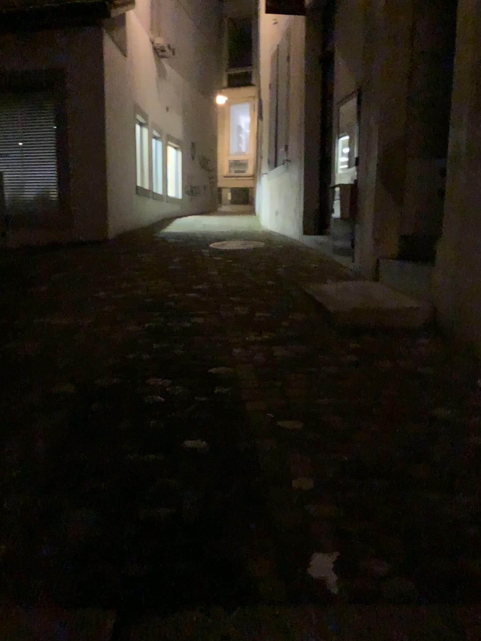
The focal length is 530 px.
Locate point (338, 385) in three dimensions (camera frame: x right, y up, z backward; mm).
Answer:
(475, -348, -2576)

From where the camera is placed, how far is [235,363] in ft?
9.18

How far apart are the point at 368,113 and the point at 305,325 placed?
2190 mm

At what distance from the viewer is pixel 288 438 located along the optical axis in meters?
2.14

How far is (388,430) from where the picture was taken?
2.21 m

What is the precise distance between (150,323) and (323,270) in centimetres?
212

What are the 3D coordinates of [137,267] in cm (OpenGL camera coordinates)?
(-94, 42, -493)

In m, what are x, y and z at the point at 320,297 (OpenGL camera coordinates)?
(0.58, 0.11, -3.84)

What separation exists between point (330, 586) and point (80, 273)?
3.80 m

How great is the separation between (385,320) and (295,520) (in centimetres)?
184

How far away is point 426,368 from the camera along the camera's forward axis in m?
2.74

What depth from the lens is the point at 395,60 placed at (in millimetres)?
4238

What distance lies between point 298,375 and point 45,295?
2179 mm

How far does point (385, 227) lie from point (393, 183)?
369mm

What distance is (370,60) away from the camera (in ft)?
14.4

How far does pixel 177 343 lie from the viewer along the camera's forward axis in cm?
305

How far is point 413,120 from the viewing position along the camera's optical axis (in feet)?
14.0

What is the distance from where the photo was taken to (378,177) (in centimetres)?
446
